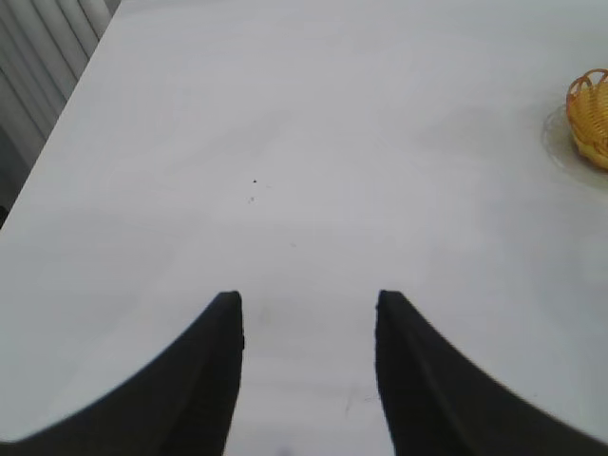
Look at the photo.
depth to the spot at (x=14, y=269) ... 38.9 cm
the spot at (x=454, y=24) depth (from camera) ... 58.0 cm
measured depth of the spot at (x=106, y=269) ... 39.0 cm
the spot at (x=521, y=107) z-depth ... 49.8 cm
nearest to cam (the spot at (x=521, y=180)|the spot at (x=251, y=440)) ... the spot at (x=251, y=440)
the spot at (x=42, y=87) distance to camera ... 73.5 cm
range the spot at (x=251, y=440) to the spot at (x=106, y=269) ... 17.5 cm
